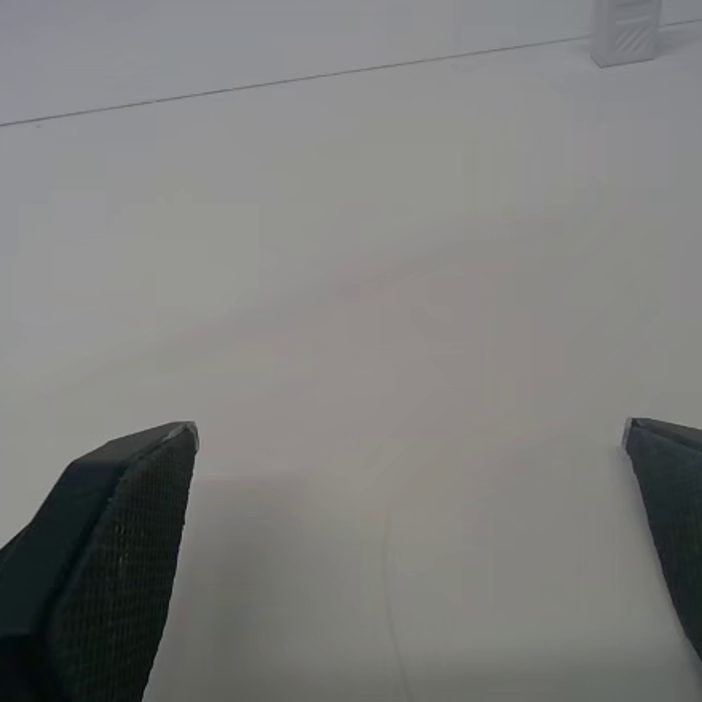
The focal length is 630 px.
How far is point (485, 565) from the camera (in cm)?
9.8
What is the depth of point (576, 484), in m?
0.105
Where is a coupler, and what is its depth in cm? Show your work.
Location: (627, 29)
Opposite edges: (591, 33), (659, 33)
Size in pixels = 659 - 591 = 68 px
Actual size ≈ 2.4 cm
Depth = focal length × actual size / size in pixels = 630 × 2.4 / 68 = 22.2 cm
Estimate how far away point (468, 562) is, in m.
0.099
